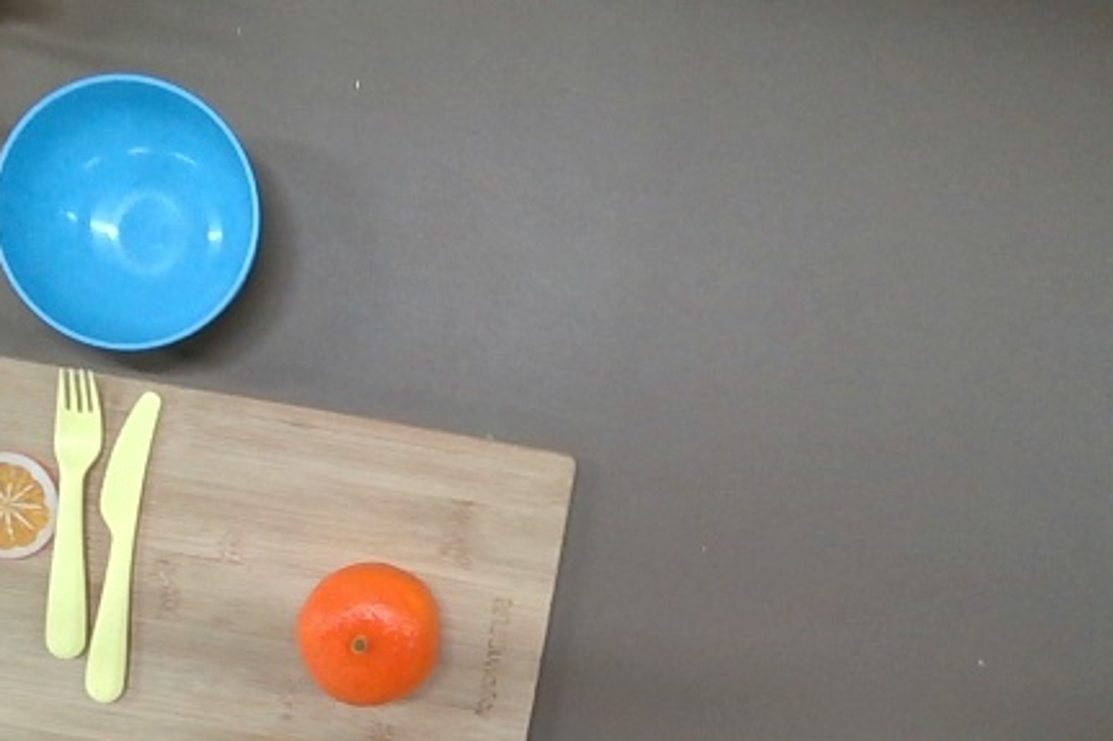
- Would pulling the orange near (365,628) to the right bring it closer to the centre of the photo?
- Yes.
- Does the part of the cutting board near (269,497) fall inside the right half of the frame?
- No.
